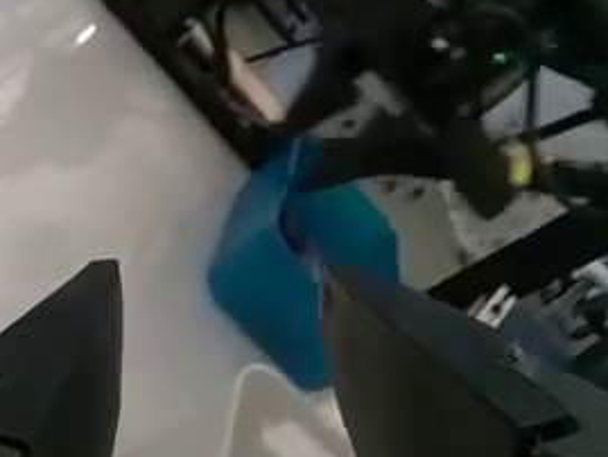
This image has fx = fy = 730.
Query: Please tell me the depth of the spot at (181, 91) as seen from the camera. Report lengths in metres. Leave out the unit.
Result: 0.608
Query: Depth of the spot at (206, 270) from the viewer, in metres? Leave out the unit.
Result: 0.492
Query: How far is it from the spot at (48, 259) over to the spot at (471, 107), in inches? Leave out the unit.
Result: 9.3
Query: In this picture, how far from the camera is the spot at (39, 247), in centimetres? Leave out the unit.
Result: 36.6
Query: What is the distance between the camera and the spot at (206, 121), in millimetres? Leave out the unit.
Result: 616
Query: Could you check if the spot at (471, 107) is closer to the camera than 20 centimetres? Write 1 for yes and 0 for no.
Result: 0
